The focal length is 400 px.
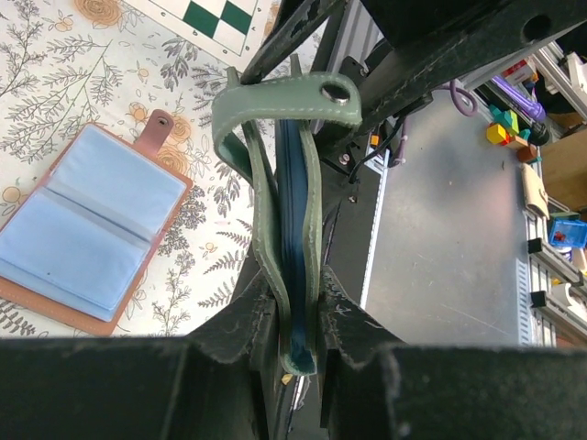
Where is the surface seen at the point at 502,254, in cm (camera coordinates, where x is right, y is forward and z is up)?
(36.8, 68.2, -6.1)

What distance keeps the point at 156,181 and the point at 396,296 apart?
0.322m

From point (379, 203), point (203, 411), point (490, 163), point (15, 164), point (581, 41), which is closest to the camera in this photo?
point (203, 411)

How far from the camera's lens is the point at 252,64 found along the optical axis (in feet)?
0.401

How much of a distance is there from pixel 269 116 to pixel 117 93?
0.320 m

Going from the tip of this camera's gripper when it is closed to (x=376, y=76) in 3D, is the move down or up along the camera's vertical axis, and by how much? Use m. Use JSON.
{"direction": "up", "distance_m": 0.076}

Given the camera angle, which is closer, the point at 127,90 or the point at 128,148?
the point at 128,148

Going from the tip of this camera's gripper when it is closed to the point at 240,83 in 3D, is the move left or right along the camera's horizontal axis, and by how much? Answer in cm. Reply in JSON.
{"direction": "left", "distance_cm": 1.8}

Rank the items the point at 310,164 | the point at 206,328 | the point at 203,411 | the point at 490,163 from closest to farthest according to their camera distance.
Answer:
the point at 203,411, the point at 206,328, the point at 310,164, the point at 490,163

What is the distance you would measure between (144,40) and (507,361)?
45.9 centimetres

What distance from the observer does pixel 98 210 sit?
325 mm

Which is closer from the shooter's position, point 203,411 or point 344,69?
point 203,411

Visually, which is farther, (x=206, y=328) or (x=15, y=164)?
(x=15, y=164)

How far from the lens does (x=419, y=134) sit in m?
0.649

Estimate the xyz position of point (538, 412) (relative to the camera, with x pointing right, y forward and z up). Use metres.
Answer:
(0.019, 0.030, -0.015)

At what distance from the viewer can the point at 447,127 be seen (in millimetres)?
705

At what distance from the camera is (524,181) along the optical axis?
2.648 feet

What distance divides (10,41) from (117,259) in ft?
0.681

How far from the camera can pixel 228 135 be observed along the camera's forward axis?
122 mm

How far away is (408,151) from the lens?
61.5 centimetres

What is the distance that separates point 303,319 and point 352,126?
0.202ft

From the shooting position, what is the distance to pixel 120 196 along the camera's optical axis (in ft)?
1.093

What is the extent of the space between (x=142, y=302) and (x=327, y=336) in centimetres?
28.6

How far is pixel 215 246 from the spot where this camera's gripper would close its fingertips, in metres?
0.247

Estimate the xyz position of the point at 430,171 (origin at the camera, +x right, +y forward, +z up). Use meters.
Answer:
(0.221, 0.631, 0.078)

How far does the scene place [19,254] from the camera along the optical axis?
11.22 inches

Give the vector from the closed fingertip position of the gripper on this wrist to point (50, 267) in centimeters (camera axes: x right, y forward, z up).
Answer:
(-18.1, 14.5, -1.5)
